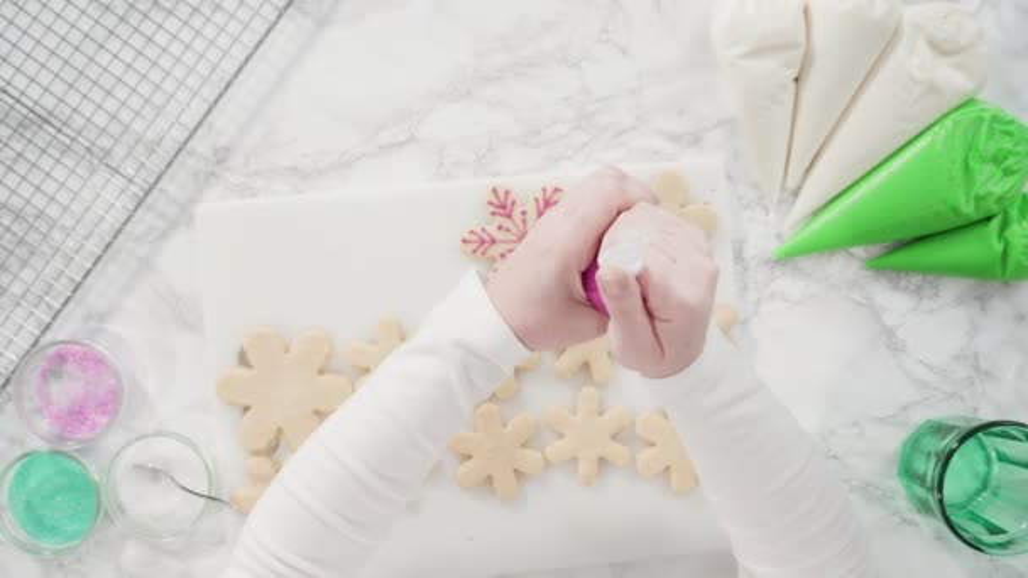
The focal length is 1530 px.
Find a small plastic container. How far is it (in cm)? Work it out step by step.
Position in the image: (68, 392)
Endpoints: (12, 382), (124, 399)
Size in pixels = √((124 − 12)² + (399 − 382)²) = 113 px
True size ≈ 7.6 cm
Depth = focal length × true size ÷ size in pixels = 1530 × 7.6 ÷ 113 = 102.9 cm
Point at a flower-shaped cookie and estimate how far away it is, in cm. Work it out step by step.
Position in the image: (283, 387)
Endpoints: (240, 438), (327, 335)
Size in pixels = √((327 − 240)² + (438 − 335)²) = 135 px
True size ≈ 8.9 cm
Depth = focal length × true size ÷ size in pixels = 1530 × 8.9 ÷ 135 = 100.9 cm
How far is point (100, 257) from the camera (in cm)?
104.1
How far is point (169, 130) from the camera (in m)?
1.042
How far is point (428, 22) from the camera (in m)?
1.058
